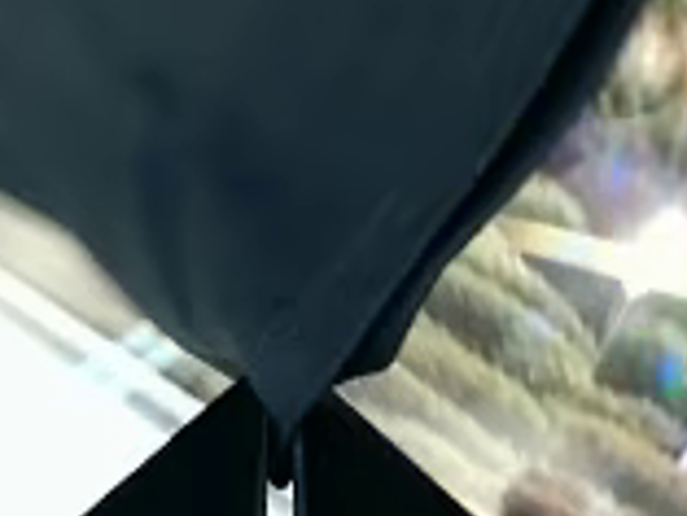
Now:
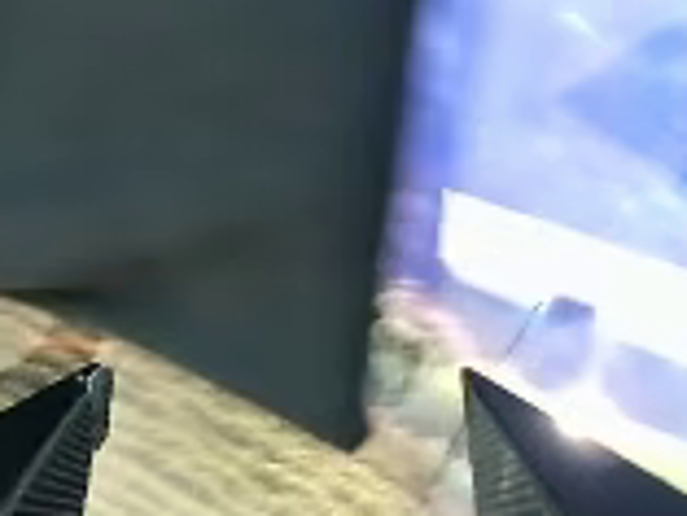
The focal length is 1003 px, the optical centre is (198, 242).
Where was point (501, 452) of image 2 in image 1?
on the gripper
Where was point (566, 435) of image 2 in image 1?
on the gripper
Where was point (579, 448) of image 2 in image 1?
on the gripper
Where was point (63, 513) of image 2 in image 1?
on the gripper
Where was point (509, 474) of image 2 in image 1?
on the gripper
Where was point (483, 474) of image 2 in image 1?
on the gripper
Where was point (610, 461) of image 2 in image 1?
on the gripper
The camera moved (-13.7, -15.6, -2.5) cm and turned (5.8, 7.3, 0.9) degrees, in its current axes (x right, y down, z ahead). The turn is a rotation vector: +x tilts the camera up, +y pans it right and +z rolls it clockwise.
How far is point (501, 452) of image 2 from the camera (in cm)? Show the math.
Same point in image 1: it moves with the camera, so can't triangulate
Depth by eye ≈ 14.1 cm
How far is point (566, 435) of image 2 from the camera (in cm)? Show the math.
Same point in image 1: it moves with the camera, so can't triangulate
Depth by eye ≈ 13.6 cm
